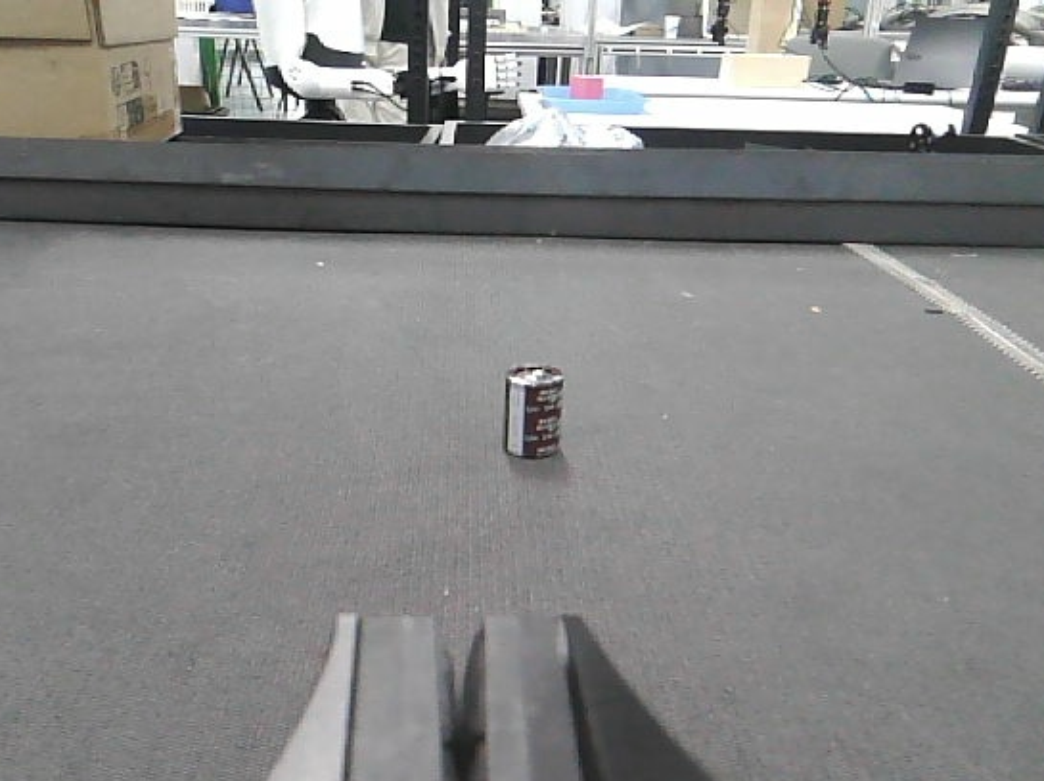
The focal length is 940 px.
Please tell me how long the cylindrical capacitor at (535,412) is. [mm] A rough figure will do. Tell me briefly.
48 millimeters.
Jaw opening for the cylindrical capacitor at (535,412)? [mm] A rough figure will do. Answer in a sentence.
It's about 30 millimeters across.
Distance of the dark tabletop at (136,496) from the lens? [mm] A rough figure will do. Tell me briefly.
449 millimeters.
